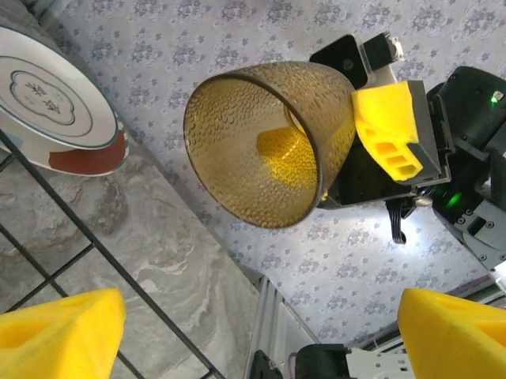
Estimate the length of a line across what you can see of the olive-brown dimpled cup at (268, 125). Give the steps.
True span ~ 7.2 cm
Endpoints: (266, 64), (273, 227)
Apparent span = sqrt((273 - 266)**2 + (227 - 64)**2) = 163 px
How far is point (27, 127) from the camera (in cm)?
33.8
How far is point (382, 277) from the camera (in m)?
0.697
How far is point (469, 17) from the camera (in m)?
0.535
